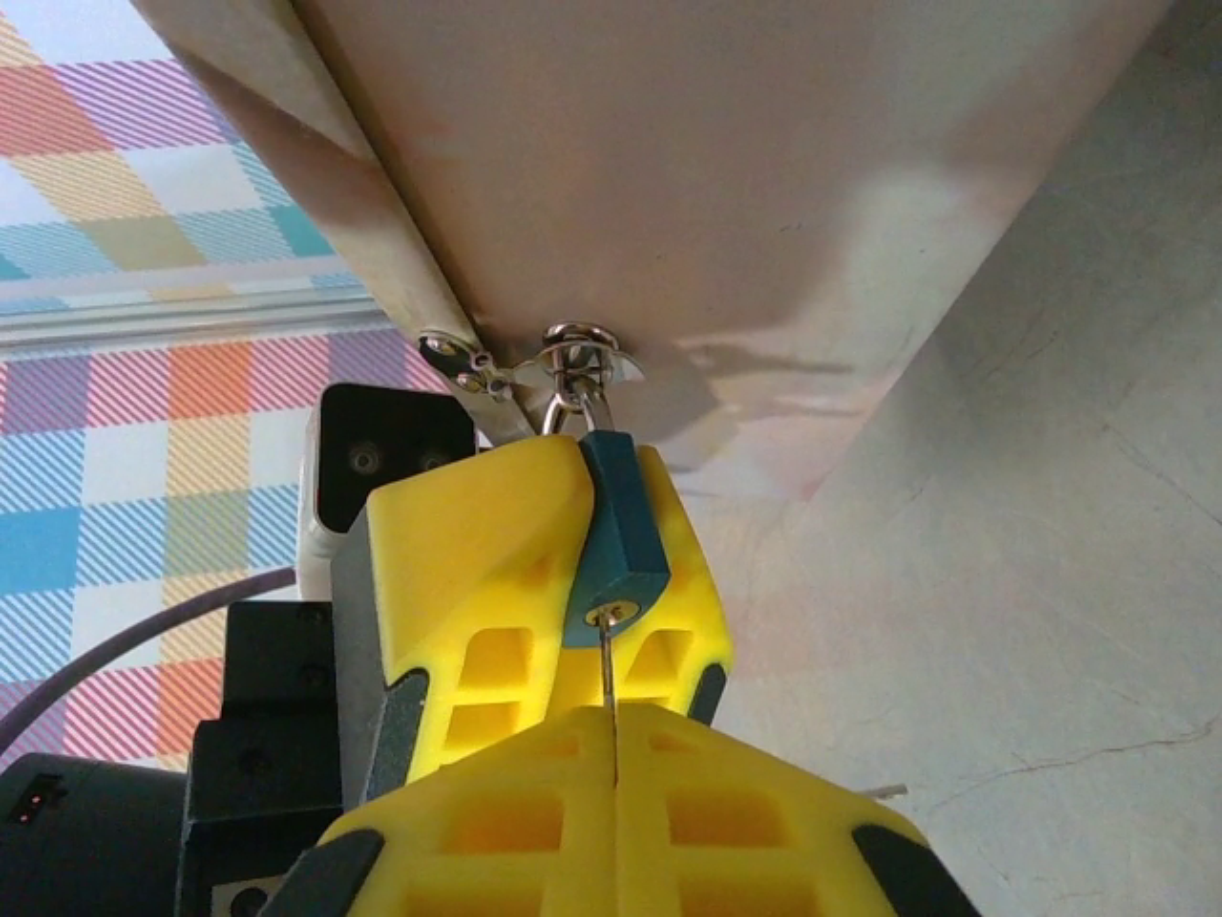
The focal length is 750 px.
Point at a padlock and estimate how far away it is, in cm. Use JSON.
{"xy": [621, 545], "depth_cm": 10.0}
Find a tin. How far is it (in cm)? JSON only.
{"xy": [726, 172], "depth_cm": 8.3}
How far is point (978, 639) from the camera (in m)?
0.21
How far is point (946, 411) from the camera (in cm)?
21.1
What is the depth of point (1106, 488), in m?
0.15
